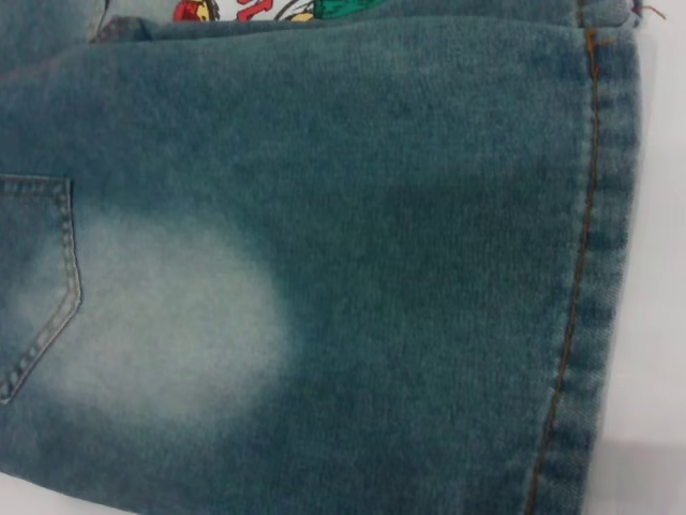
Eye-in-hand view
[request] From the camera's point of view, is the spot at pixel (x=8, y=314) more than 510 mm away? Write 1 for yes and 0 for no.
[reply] 0
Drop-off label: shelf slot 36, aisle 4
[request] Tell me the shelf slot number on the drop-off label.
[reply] The shelf slot number is 36.
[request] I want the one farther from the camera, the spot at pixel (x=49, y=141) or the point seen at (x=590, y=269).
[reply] the spot at pixel (x=49, y=141)
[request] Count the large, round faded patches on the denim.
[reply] There is one large faded patch on the denim.
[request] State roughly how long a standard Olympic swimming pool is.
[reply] 50 metres
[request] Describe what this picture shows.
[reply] It shows a close-up of a blue denim garment with a pale faded patch, a pocket at the left and orange-brown stitching along the right edge, lying on a white surface.
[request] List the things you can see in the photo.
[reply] I can see a blue denim garment with a pocket, a colorful printed design at the top, and a white surface.
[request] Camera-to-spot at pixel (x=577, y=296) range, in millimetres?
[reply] approximately 176 mm
